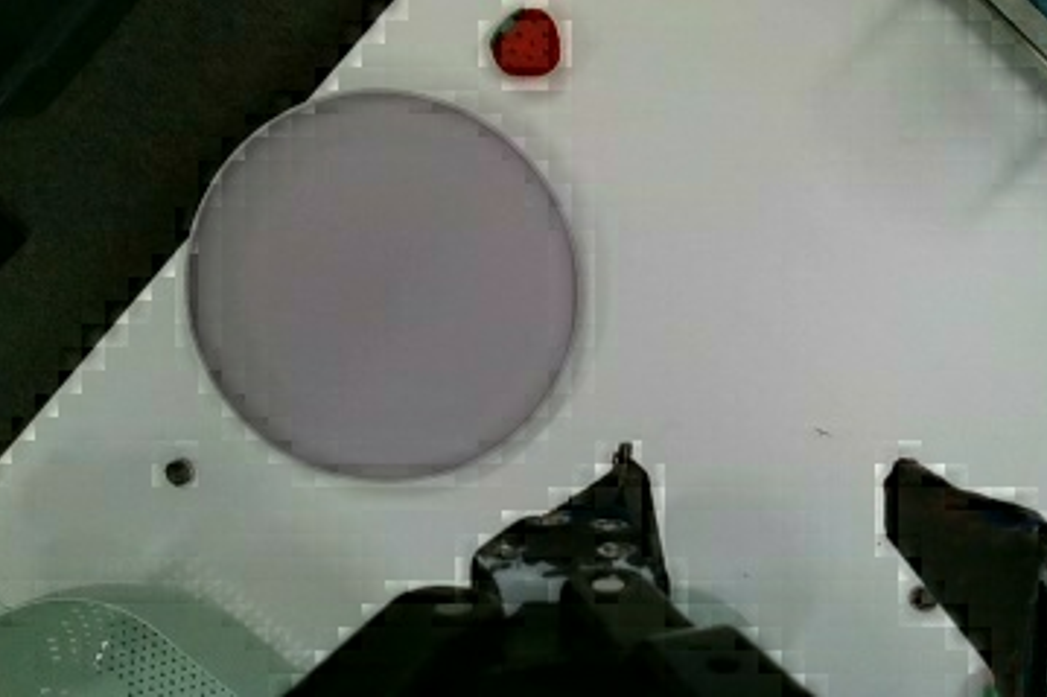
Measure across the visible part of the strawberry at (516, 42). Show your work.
Physical size: about 4.1 cm
Endpoints: (491, 42), (558, 42)
Size in pixels = 558 - 491 = 67 px
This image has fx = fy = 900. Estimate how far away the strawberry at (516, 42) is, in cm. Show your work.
Depth = focal length * physical size / size in pixels = 900 * 4.1 / 67 = 55.1 cm
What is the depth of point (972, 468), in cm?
56.6
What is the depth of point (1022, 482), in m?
0.57
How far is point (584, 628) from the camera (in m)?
0.10
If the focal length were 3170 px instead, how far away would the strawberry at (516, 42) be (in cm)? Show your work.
Depth = focal length * physical size / size in pixels = 3170 * 4.1 / 67 = 194.0 cm
